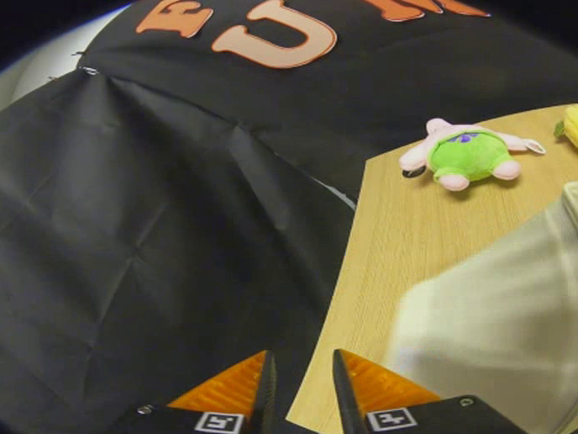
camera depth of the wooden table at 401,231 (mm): 403
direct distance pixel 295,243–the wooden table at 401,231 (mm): 483
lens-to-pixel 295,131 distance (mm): 765
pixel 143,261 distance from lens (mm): 560
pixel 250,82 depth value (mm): 652
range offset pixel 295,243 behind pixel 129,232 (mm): 295
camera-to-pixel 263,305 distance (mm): 716
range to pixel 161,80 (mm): 671
